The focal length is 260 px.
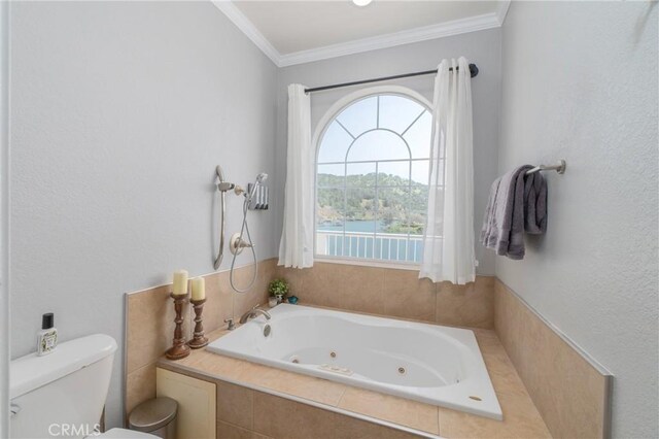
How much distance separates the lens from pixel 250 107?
2.09m

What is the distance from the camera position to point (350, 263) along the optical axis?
2.22 m

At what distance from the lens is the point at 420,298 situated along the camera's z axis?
2018 millimetres

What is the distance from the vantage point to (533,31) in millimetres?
1280

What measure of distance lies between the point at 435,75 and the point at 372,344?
2066 mm

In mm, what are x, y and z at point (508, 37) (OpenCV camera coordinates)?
(1157, -1177, 1710)

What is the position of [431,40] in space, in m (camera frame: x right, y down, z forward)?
(0.77, -1.35, 2.00)

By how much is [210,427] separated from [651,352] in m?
1.63

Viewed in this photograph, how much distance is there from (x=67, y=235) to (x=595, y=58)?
1934 millimetres

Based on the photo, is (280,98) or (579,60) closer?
(579,60)

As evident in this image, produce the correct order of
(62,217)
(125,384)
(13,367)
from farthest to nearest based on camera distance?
(125,384)
(62,217)
(13,367)

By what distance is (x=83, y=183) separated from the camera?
3.62ft

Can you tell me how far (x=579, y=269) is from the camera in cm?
84

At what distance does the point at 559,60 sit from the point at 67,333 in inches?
86.9

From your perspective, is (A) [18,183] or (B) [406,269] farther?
(B) [406,269]

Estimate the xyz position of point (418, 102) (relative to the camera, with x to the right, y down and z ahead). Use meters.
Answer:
(0.71, -0.93, 2.11)

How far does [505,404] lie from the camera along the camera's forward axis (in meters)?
1.13

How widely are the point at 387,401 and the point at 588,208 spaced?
40.7 inches

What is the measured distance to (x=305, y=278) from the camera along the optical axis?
2.35 metres

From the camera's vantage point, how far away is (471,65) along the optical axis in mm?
1834

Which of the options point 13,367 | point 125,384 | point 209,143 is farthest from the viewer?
point 209,143

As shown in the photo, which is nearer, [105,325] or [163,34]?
[105,325]

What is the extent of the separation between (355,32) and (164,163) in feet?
5.54
